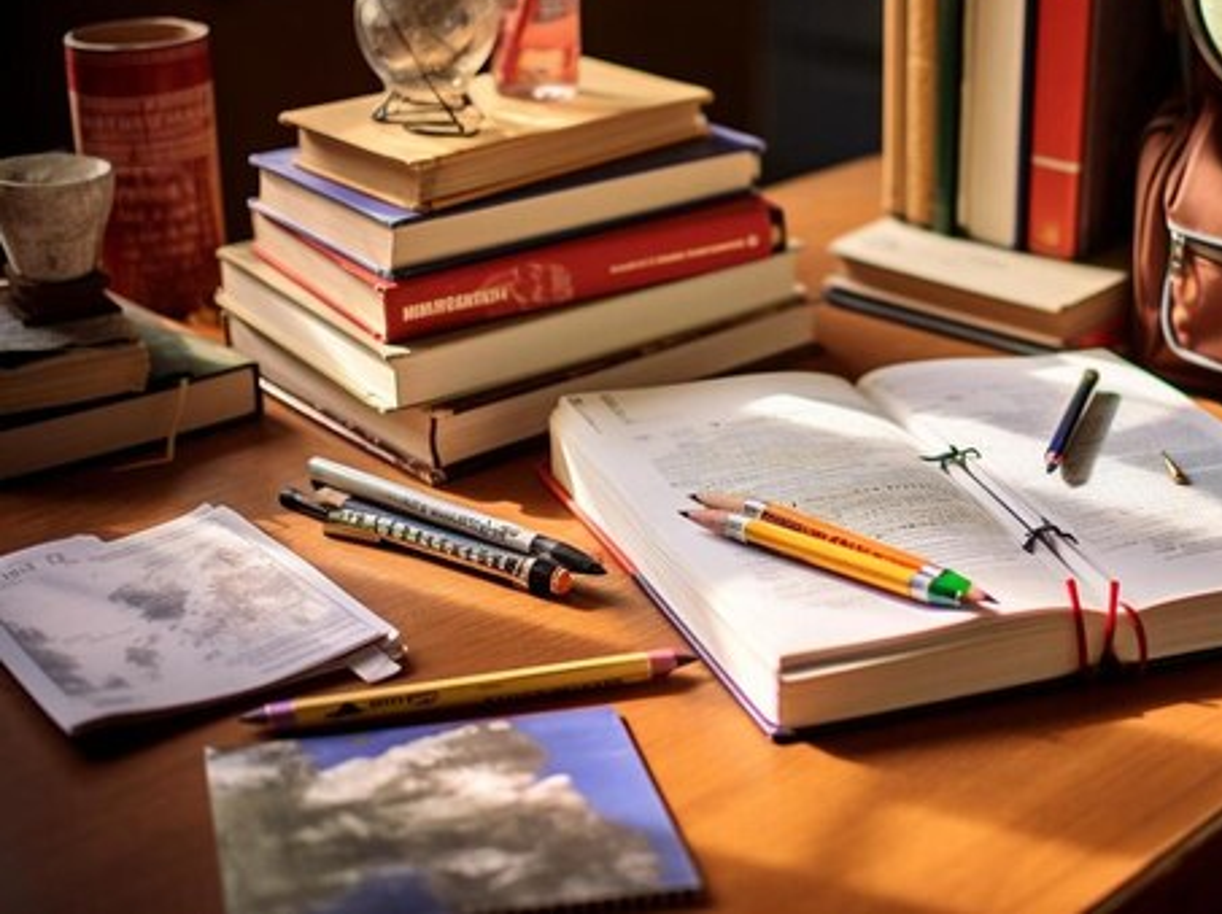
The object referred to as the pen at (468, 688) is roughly 0.18 m long.
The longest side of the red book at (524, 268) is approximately 0.24 m.
